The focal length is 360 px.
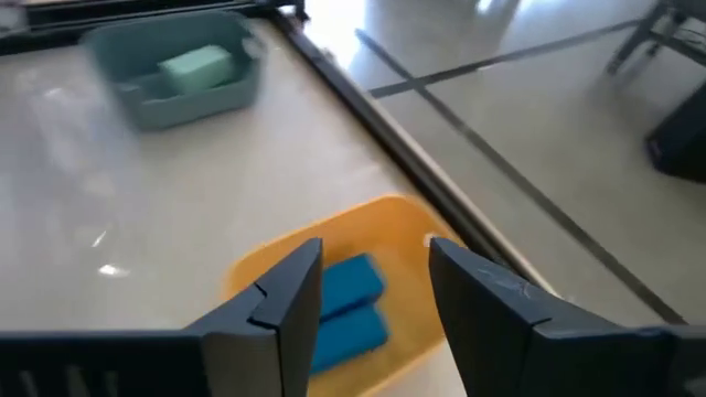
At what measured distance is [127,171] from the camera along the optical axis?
12.36 inches

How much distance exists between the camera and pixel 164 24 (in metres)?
0.370

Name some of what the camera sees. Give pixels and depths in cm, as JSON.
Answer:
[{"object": "pale mint block", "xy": [199, 66], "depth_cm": 36.7}]

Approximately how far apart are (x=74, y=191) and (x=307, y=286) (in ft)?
1.013

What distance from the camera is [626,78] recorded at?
2382 mm

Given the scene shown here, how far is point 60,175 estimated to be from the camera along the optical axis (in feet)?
0.991

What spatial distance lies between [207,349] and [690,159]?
7.951 feet

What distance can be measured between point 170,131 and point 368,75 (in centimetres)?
173.4

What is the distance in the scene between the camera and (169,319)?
24.4 cm

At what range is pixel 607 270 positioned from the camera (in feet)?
4.466

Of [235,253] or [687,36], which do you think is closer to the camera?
[235,253]

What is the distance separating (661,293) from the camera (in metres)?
1.325

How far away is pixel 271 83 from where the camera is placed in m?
0.422

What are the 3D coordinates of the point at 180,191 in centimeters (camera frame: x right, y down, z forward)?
(-14.8, -0.5, 31.0)

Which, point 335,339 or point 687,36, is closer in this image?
point 335,339

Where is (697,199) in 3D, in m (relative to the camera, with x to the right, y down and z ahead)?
(1.660, 0.012, 1.697)

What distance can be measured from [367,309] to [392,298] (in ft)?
0.128

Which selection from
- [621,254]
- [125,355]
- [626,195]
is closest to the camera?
[125,355]
